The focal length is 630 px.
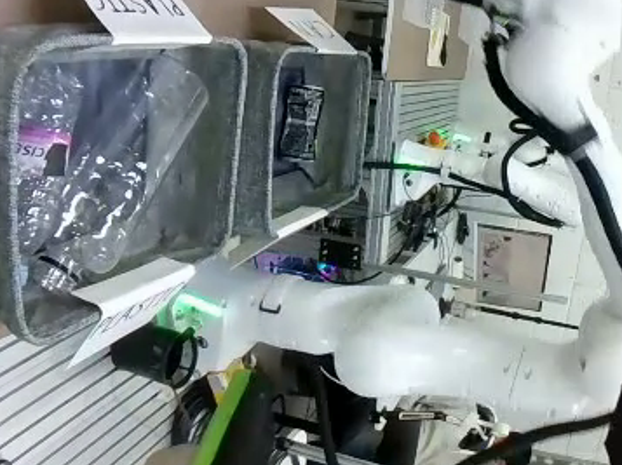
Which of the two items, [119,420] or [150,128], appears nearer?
[150,128]

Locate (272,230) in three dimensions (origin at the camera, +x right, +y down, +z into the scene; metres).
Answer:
(-0.046, -0.002, 0.740)

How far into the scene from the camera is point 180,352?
0.876 meters

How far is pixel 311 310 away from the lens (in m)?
0.901

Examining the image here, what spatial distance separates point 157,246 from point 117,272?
79mm

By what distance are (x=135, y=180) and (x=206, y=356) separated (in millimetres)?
424

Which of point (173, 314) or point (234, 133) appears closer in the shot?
point (234, 133)

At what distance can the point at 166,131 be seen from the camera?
59.8 centimetres

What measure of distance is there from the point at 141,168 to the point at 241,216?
15.8cm

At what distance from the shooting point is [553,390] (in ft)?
2.444

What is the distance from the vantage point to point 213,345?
0.928 meters

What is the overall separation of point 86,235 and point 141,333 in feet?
1.185

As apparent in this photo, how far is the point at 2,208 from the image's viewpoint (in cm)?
39.7

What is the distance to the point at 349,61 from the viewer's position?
2.939 feet

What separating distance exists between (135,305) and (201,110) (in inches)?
7.84

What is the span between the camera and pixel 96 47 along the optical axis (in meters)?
0.443

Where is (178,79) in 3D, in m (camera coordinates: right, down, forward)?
(-0.129, -0.145, 0.582)

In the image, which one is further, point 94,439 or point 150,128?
point 94,439

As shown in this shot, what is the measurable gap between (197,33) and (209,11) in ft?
0.754

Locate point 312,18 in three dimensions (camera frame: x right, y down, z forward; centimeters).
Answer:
(-0.4, -30.0, 84.9)

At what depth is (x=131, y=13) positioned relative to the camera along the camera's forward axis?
1.560ft
